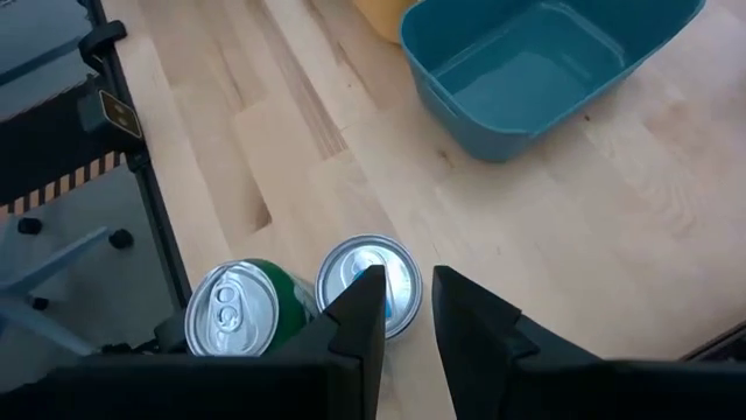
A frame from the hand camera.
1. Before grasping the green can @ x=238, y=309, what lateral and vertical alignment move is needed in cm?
8.1 cm to the left, 6.0 cm down
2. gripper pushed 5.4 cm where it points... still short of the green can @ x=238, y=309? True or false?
true
